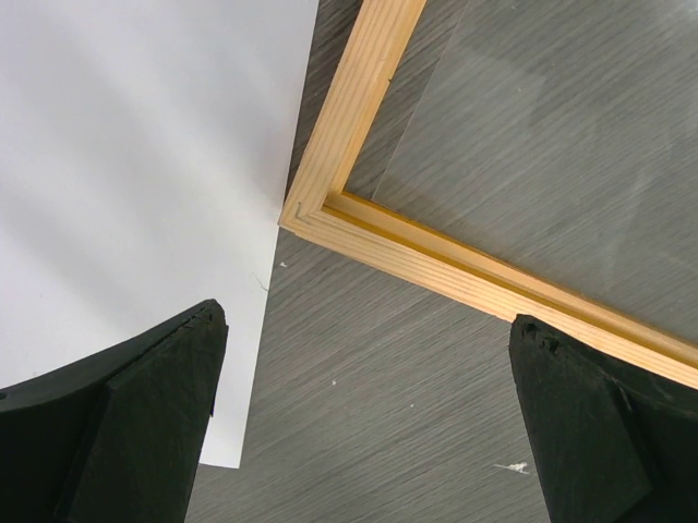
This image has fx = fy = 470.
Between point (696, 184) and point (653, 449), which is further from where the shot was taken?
Checking point (653, 449) against point (696, 184), the farther from the camera turns out to be point (696, 184).
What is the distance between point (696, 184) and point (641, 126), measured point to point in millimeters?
A straight line from point (696, 184) to point (641, 126) would be 40 millimetres long.
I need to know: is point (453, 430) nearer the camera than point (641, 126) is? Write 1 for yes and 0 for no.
0
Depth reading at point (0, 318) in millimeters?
Along the camera's viewing axis, point (0, 318) is 242 millimetres out.
